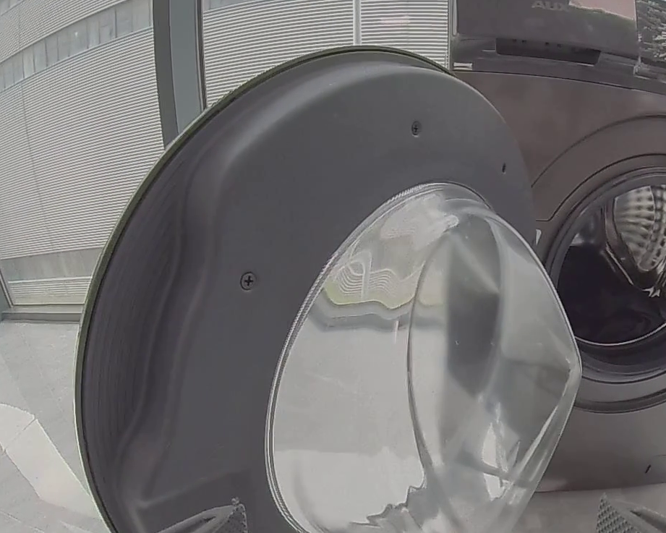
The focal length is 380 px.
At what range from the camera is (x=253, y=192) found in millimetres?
155

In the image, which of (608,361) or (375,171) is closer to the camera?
(375,171)

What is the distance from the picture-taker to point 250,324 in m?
0.17

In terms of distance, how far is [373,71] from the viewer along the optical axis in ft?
0.61

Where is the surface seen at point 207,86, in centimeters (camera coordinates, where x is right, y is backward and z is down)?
(-45.0, -126.8, -62.5)

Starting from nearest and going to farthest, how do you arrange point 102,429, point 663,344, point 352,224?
point 102,429
point 352,224
point 663,344

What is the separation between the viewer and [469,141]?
251 millimetres

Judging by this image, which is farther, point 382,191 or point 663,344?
point 663,344

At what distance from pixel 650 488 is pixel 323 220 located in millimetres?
862

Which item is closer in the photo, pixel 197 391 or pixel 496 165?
pixel 197 391

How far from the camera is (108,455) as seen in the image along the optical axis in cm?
14.4

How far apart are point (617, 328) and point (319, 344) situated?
23.65 inches

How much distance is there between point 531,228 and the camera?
1.204 feet

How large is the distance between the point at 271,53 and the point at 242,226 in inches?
50.06

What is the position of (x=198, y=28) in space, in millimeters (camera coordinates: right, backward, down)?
(-464, -1147, -781)

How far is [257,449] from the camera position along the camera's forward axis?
179 mm

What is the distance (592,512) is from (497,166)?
696mm

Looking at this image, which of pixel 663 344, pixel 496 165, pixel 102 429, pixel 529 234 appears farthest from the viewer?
pixel 663 344

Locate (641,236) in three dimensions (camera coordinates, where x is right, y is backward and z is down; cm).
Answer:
(65.3, -64.2, -8.8)

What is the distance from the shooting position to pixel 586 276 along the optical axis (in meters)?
0.63

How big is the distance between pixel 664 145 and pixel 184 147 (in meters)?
0.51

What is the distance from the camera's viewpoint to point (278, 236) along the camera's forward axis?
167 mm

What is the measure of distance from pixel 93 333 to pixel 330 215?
11.6 cm
